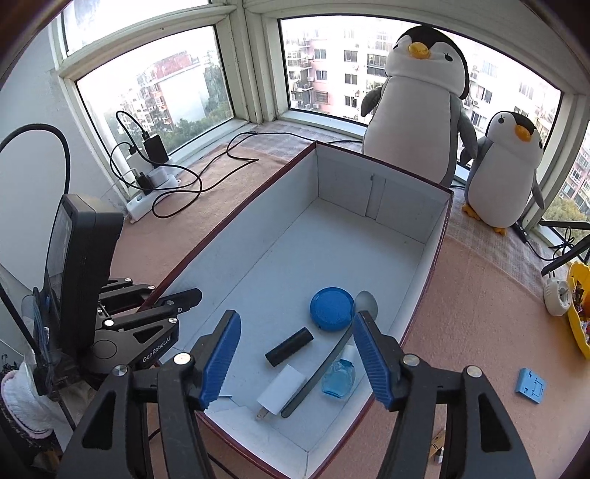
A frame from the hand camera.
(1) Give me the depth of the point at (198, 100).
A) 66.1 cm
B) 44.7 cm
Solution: B
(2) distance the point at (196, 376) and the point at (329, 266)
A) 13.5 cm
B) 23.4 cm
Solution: B
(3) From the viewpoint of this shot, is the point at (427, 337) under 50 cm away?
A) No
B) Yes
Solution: B
